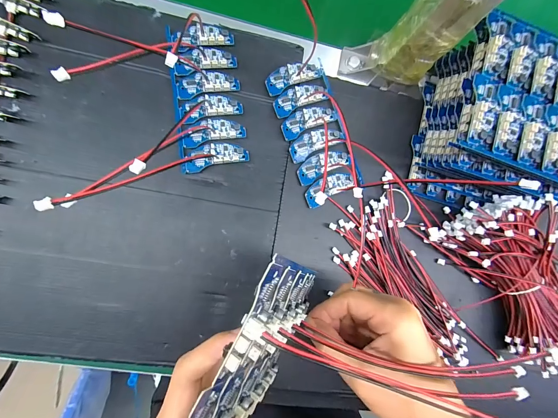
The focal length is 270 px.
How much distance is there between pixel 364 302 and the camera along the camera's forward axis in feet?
0.662

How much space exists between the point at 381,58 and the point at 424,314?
0.284m

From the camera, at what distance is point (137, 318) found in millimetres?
264

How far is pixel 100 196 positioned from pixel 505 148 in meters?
0.382

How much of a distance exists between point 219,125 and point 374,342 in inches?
9.63

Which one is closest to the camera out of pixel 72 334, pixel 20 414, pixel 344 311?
pixel 344 311

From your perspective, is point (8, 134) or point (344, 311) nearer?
point (344, 311)

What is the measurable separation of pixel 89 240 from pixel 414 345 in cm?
29.2

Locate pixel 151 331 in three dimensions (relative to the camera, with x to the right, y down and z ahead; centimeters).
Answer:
(-12.4, 11.9, 26.4)

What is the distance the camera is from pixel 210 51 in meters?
0.293

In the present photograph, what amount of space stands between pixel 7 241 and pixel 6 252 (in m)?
0.011

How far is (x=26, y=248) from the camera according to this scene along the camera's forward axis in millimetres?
256

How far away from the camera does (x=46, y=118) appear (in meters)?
0.271

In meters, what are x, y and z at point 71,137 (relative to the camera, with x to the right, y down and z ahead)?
(-0.208, -0.072, 0.272)

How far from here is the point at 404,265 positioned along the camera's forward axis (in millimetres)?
307

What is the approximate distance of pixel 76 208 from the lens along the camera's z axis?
0.268m

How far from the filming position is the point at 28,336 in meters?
0.247

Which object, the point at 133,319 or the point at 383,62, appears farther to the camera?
the point at 383,62

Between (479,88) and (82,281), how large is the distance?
40.6cm

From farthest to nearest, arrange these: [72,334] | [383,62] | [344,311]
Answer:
[383,62] > [72,334] > [344,311]

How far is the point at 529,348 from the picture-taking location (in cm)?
29.6

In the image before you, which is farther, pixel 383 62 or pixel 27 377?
pixel 27 377

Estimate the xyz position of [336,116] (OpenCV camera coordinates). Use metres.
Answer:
(0.065, -0.105, 0.308)
